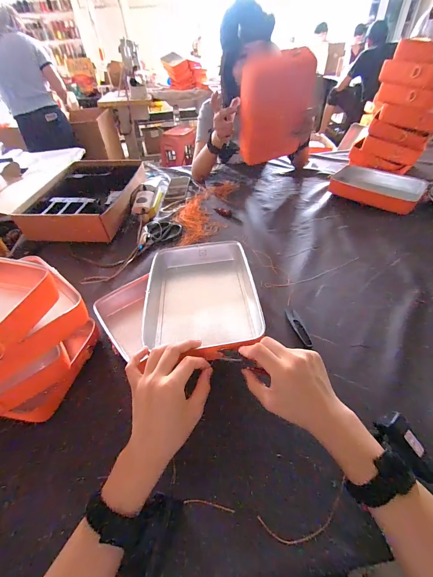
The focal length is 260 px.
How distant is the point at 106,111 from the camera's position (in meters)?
2.173

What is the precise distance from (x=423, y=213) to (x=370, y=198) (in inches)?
5.70

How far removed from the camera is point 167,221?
2.618ft

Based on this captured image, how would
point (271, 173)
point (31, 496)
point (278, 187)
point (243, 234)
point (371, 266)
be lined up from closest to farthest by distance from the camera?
point (31, 496)
point (371, 266)
point (243, 234)
point (278, 187)
point (271, 173)

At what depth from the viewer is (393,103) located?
2.615ft

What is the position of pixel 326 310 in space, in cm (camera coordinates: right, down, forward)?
(22.4, 4.5, 53.0)

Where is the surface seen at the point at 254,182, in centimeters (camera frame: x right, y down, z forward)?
(14.1, -39.7, 97.0)

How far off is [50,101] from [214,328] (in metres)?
2.310

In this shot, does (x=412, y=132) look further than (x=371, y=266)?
Yes

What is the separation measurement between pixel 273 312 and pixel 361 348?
166 millimetres

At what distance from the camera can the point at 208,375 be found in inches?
13.47

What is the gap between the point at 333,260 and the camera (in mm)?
630

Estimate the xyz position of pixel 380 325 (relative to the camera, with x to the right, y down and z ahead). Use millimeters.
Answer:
(314, 71, 496)

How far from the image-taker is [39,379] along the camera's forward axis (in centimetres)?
37.4

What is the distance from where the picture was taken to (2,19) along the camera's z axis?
1.585 metres

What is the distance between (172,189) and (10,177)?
0.897m

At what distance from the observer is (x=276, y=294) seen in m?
0.558

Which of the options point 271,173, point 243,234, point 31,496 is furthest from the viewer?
point 271,173

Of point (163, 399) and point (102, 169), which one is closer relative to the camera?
point (163, 399)

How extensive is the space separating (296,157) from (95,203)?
2.506 ft

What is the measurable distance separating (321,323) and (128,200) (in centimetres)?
62.0

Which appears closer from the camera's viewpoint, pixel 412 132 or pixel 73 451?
pixel 73 451

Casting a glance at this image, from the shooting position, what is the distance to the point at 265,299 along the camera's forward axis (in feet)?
1.793
